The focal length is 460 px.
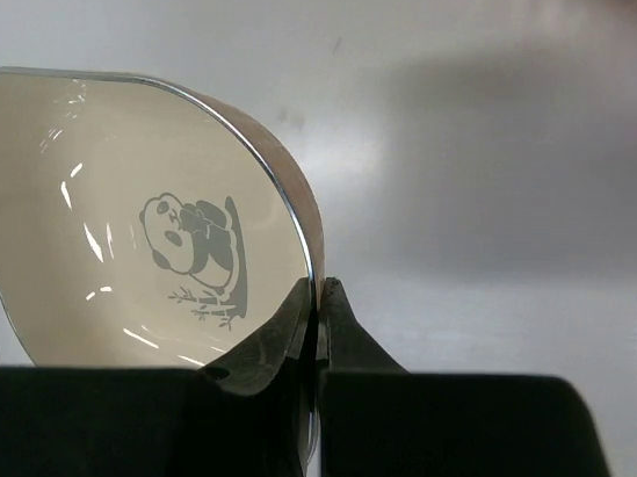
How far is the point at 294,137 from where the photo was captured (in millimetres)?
359

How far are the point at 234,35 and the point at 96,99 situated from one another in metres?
0.21

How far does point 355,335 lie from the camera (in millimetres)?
95

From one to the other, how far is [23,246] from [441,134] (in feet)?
0.81

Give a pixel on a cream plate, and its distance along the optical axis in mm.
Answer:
[130, 246], 198 mm

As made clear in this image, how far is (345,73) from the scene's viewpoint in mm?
326

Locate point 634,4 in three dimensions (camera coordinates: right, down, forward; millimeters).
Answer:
(175, -130, 241)

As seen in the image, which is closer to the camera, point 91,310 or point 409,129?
point 91,310

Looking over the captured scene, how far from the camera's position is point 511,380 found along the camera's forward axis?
0.110ft

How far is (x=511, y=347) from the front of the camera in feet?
1.05

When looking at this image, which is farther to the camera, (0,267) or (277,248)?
(0,267)

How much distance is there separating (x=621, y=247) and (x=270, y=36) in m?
0.28

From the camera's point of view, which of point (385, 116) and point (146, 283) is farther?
point (385, 116)

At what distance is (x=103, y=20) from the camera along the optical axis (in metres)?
0.42

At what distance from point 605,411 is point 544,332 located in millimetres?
67

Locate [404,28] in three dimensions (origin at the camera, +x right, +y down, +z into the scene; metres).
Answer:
(0.058, -0.141, 0.300)

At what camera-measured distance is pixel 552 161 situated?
0.916 ft

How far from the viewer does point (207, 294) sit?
0.624 ft
